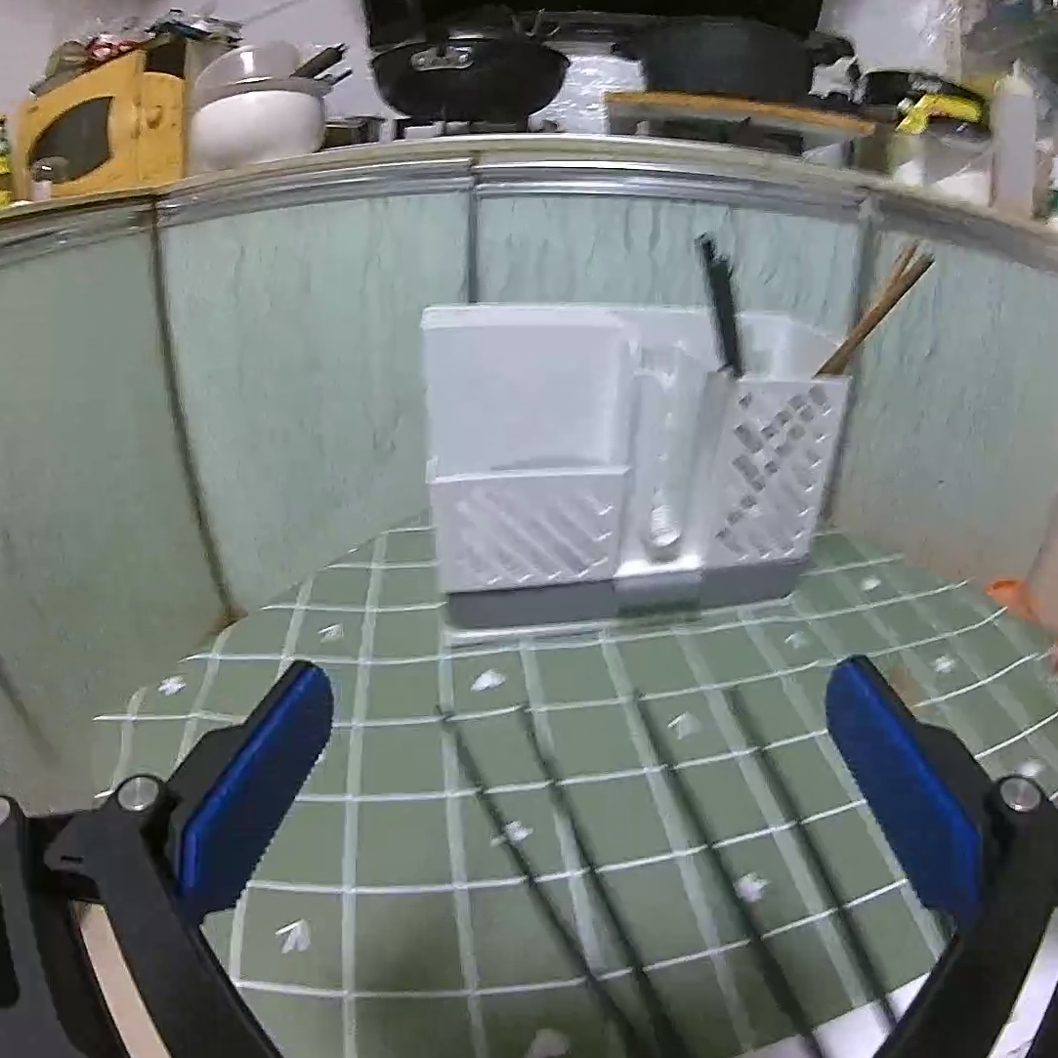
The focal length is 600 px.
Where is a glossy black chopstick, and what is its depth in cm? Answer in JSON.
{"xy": [867, 964], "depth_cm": 17.3}
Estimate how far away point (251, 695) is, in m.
0.293
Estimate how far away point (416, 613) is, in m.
0.378
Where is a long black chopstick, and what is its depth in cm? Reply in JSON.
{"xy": [612, 1008], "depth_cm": 16.7}
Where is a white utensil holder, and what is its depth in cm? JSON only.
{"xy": [601, 475], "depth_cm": 31.7}
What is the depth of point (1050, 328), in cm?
60.3
